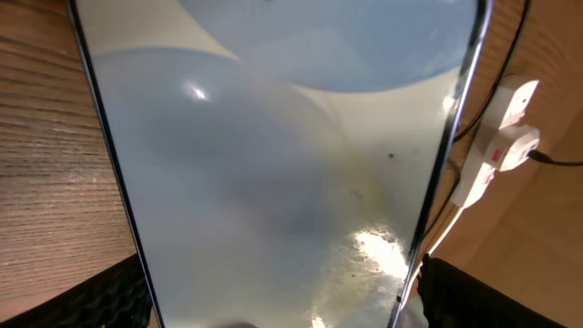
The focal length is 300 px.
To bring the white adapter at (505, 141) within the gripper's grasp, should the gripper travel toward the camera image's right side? Yes.
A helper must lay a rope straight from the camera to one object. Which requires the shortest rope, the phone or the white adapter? The phone.
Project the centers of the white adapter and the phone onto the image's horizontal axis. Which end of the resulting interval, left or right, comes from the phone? Left.
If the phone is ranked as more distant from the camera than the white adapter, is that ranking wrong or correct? Wrong.
